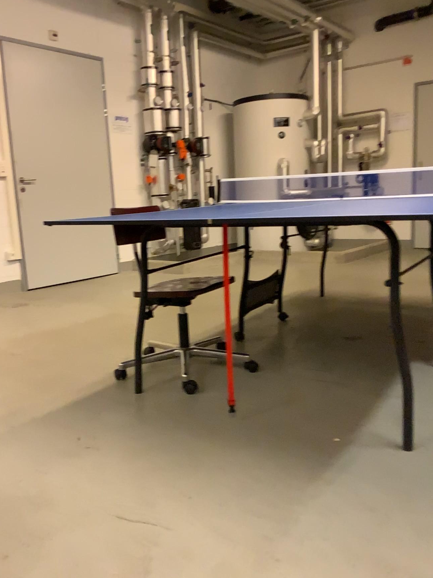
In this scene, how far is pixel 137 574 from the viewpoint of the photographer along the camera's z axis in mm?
1192

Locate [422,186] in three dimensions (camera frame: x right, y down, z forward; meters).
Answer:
(1.09, -0.54, 2.81)

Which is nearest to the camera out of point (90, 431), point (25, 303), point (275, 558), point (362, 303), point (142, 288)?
point (275, 558)

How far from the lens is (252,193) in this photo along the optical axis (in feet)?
10.6

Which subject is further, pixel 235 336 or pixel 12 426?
pixel 235 336

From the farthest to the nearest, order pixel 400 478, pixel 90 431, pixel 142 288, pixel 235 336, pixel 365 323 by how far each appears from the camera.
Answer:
pixel 365 323 > pixel 235 336 > pixel 142 288 > pixel 90 431 > pixel 400 478

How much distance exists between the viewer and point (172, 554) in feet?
4.09

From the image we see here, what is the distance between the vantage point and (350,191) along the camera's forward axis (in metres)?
2.89

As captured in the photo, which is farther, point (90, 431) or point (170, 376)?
point (170, 376)

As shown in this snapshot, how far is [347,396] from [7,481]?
1.29 m

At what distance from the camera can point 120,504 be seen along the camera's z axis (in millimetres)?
1464

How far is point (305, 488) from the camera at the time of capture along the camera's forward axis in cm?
150

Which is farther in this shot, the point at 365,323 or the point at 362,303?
the point at 362,303

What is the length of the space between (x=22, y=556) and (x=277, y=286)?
220 centimetres

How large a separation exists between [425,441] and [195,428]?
2.56 feet

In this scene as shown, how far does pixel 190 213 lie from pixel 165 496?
2.85ft

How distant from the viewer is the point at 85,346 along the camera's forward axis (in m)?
3.01

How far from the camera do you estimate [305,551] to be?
4.05 ft

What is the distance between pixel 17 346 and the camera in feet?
10.1

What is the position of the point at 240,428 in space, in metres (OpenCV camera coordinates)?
(0.08, 0.50, 1.90)

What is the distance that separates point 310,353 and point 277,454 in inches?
42.4

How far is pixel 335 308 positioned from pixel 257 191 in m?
1.00

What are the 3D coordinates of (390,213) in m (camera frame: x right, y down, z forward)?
(0.46, -0.20, 1.41)
